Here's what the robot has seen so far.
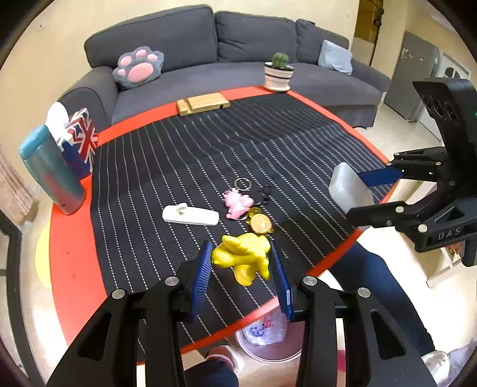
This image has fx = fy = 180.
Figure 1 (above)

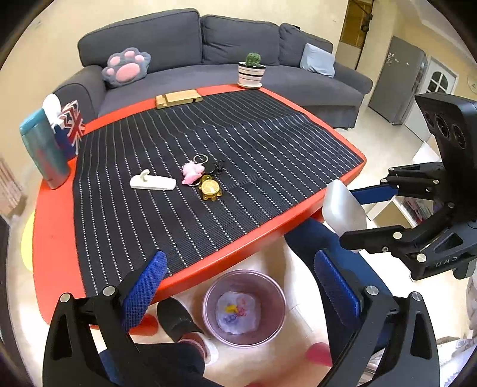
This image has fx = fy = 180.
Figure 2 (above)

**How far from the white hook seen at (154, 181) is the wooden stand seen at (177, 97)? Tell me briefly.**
I'd say 315mm.

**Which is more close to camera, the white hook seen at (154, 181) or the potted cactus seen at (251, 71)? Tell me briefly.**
The white hook is closer to the camera.

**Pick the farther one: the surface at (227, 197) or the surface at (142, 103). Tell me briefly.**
The surface at (142, 103), it's more distant.

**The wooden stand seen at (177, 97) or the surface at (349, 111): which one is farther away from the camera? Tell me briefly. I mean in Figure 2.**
That would be the surface at (349, 111).

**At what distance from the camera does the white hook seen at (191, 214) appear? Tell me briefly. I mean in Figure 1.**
The white hook seen at (191, 214) sits about 227mm away.

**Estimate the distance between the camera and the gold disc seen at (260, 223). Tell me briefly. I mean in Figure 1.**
217mm.

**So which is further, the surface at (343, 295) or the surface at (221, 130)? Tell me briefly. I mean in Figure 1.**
The surface at (221, 130).

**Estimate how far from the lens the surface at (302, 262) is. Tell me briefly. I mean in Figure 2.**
The surface at (302, 262) sits about 684mm away.

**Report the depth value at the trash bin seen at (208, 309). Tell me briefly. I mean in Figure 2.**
That's 400mm.

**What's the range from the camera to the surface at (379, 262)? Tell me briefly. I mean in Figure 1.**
Roughly 280mm from the viewpoint.

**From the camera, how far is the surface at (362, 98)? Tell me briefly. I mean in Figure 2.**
The surface at (362, 98) sits about 1239mm away.

